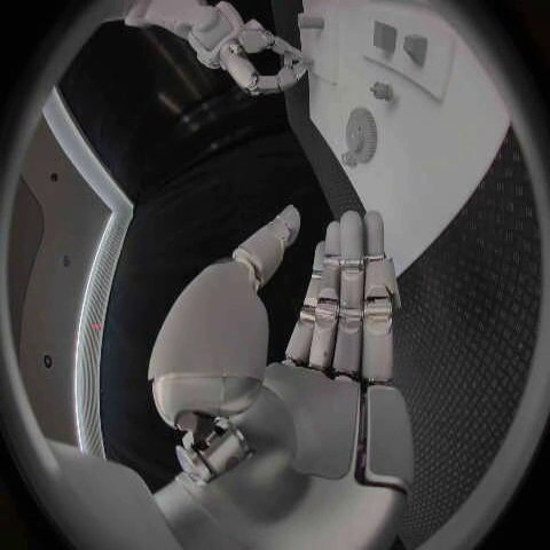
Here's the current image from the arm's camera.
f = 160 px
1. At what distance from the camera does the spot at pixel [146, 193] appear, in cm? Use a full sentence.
Along the camera's viewing axis, the spot at pixel [146, 193] is 140.7 cm out.
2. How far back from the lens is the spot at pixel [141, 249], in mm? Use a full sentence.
Looking through the camera, the spot at pixel [141, 249] is about 1295 mm away.
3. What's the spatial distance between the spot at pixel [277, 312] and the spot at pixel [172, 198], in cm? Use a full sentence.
Measured point to point, the spot at pixel [277, 312] and the spot at pixel [172, 198] are 158.1 cm apart.
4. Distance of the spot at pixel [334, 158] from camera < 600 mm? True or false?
true
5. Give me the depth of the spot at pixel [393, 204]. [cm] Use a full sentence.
The camera is separated from the spot at pixel [393, 204] by 14.8 cm.
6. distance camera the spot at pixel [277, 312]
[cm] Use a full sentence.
Looking through the camera, the spot at pixel [277, 312] is about 80.6 cm away.
